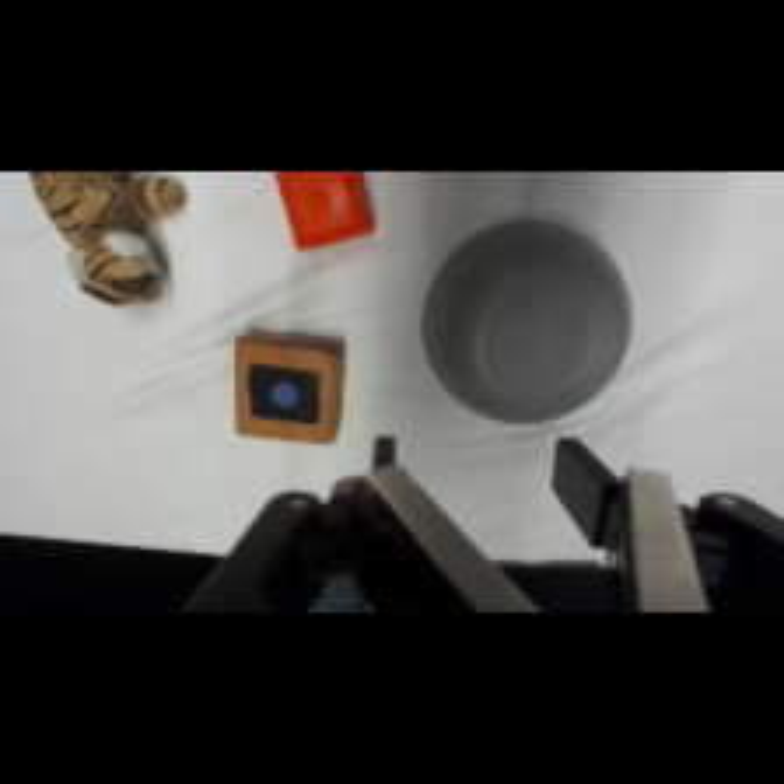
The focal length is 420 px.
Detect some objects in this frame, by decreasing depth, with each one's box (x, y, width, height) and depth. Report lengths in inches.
wooden block: [234, 329, 112, 115]; 14.4 in
gray bowl: [424, 220, 210, 204]; 12.2 in
tiger plush toy: [32, 172, 154, 132]; 12.1 in
red plastic tray: [276, 172, 98, 76]; 12.0 in

